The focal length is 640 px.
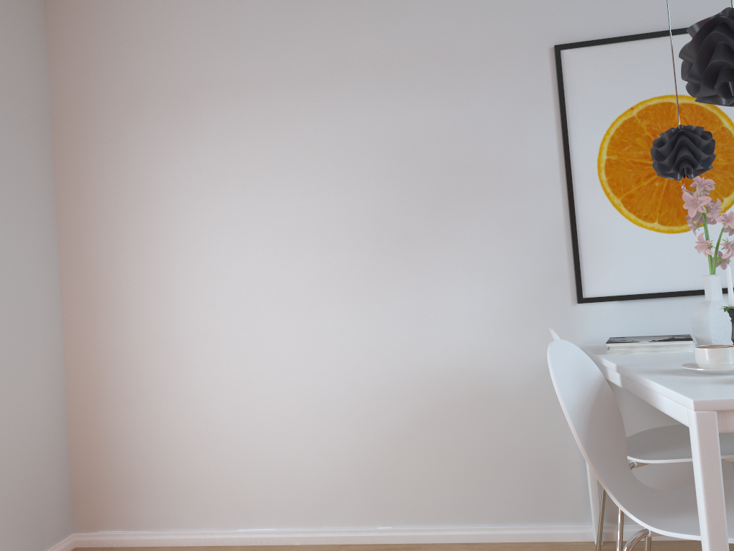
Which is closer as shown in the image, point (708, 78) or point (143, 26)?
point (708, 78)

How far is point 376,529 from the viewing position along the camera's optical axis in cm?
264

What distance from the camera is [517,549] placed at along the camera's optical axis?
2.48 m

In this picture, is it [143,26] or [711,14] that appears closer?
[711,14]

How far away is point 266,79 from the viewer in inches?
110

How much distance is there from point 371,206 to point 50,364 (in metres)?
1.58

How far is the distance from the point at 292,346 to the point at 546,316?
1064 mm

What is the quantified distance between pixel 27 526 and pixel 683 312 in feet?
9.06

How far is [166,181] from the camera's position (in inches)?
113

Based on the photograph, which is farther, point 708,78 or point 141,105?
point 141,105

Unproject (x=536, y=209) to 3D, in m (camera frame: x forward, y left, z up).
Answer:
(2.59, -0.77, 0.24)

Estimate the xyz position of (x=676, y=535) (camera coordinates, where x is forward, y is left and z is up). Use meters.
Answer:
(1.39, -0.72, -0.59)

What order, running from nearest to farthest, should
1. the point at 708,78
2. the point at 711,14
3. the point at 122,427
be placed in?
the point at 708,78 → the point at 711,14 → the point at 122,427

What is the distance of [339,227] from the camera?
2.72m

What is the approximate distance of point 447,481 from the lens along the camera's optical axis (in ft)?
8.57

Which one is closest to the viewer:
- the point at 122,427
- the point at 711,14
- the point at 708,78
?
the point at 708,78

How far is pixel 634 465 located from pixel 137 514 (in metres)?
2.07

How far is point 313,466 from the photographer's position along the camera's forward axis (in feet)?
8.88

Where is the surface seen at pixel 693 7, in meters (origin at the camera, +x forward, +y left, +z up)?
(2.52, -1.37, 1.03)

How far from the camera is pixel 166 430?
2.82 metres

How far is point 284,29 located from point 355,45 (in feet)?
1.09

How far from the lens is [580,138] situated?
2561 mm

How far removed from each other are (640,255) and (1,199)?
258 centimetres
